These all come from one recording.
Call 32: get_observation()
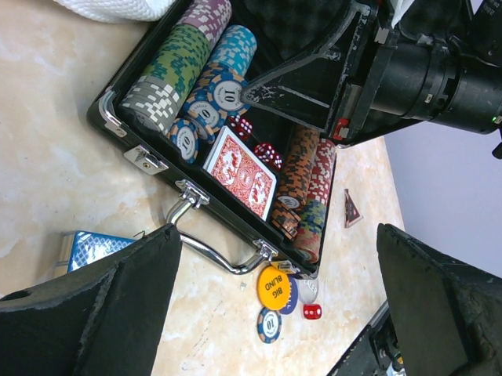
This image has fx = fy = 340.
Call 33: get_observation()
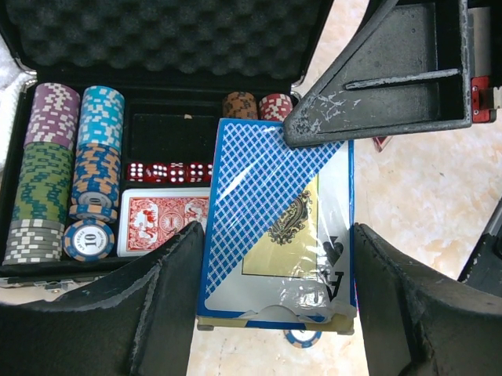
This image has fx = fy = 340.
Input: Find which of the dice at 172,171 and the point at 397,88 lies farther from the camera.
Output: It would be the dice at 172,171.
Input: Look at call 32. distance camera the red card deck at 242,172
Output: That's 0.339 m.
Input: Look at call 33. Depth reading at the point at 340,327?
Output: Its depth is about 0.132 m.
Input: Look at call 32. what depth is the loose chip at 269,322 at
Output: Approximately 0.371 m.
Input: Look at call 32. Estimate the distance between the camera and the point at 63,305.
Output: Its depth is about 0.071 m.
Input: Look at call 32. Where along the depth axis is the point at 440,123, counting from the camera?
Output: Its depth is about 0.261 m.
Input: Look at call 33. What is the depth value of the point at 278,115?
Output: The depth is 0.380 m.
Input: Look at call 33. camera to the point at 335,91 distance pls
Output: Looks like 0.150 m.
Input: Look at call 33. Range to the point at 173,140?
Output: 0.388 m.
